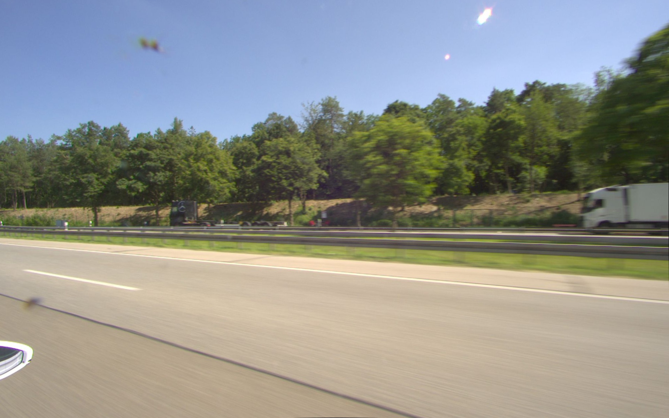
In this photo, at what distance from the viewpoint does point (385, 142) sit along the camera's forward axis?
23.7 metres

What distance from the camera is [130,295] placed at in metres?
6.65

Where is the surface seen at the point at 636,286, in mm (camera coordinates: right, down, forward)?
(6550, 1490, 7427)

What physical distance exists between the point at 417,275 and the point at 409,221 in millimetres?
34971

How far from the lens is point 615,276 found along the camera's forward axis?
852 cm

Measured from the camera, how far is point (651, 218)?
2682 centimetres

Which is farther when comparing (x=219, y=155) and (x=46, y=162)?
(x=46, y=162)

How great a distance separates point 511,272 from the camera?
9252 millimetres

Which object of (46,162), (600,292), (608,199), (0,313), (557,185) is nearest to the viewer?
(0,313)

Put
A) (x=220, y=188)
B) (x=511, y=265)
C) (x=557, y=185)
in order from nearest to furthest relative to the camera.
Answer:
(x=511, y=265), (x=220, y=188), (x=557, y=185)

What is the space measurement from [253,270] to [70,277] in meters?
4.49

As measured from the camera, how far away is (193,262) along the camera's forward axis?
1173 centimetres

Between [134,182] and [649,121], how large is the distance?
53.8 m

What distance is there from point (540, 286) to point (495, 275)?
1.43m

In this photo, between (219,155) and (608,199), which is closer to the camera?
(608,199)

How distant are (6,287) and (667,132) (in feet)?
68.9

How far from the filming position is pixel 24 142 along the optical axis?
259 ft

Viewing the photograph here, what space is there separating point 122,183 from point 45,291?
48.8 meters

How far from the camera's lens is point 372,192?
76.2ft

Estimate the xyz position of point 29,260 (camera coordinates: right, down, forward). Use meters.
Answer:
(-10.98, 1.55, 12.28)

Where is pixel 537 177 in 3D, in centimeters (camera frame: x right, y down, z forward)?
(3267, -595, 5528)

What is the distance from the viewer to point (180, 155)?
1948 inches

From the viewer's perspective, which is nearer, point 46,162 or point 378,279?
point 378,279
